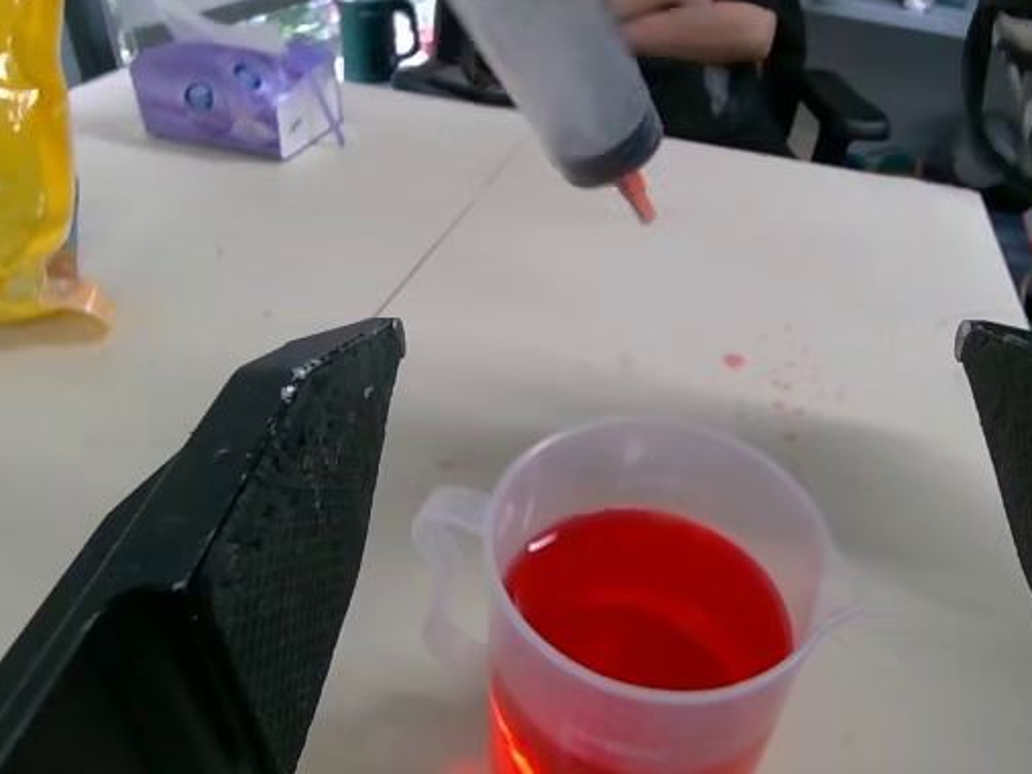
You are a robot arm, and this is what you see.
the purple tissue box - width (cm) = 7
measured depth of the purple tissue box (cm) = 59
